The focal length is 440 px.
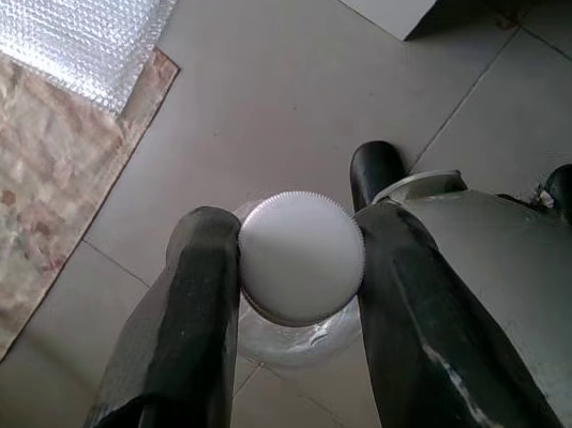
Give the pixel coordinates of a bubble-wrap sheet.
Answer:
(61, 16)

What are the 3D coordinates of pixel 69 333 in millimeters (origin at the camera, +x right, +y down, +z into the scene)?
(-355, 196, 697)

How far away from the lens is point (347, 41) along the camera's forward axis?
553mm

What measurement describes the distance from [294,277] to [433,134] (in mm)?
530

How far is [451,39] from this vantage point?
0.540 meters

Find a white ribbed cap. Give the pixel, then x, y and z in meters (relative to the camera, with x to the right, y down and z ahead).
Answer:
(300,255), at (0.003, 0.008, 0.086)

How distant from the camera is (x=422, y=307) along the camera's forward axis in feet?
0.213

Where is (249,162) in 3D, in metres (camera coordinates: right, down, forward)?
(-0.051, -0.072, 0.602)

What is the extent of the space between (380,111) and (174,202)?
0.314 meters

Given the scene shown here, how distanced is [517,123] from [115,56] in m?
0.527

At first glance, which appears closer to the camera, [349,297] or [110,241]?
[349,297]

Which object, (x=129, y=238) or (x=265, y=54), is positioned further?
(x=129, y=238)

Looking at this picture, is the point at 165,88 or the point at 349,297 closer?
the point at 349,297

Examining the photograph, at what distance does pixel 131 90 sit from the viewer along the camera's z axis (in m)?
0.585

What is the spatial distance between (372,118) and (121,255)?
41.9 centimetres

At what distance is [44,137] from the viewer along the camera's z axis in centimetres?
62.4

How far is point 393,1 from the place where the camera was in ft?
1.362

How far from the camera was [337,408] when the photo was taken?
2.185 feet

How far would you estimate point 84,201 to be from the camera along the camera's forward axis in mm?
643

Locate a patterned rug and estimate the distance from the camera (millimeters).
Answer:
[17,177], 648 millimeters
